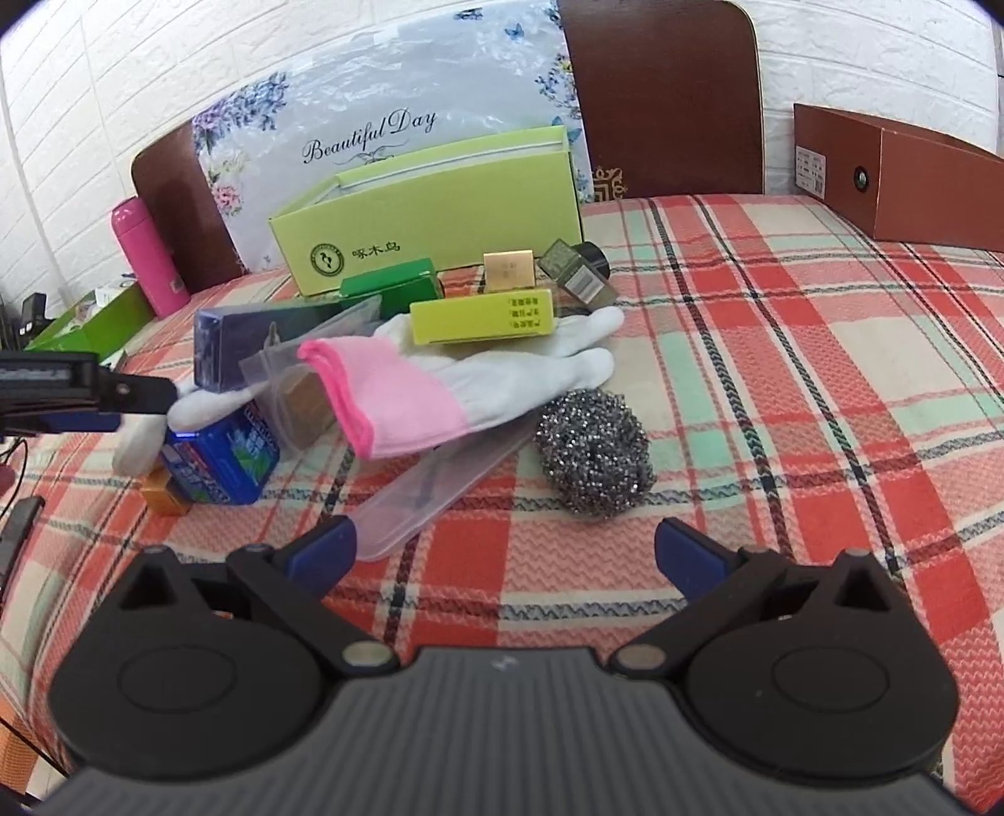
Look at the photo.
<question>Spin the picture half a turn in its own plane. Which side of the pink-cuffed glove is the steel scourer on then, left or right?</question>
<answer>Left.</answer>
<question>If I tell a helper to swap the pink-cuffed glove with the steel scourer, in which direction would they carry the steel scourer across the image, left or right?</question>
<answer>Left.</answer>
